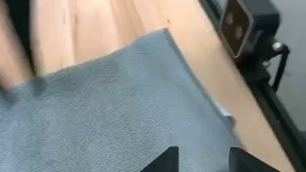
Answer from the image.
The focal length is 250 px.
Q1. how much to nudge the hand left or right for the cloth at pixel column 74, row 135
Report lengths in cm.
A1. 9.0 to the left

Q2. How much reach is still needed along the approach axis to get level with the cloth at pixel column 74, row 135 (cm)? Leave out the unit.
A2. 6.9

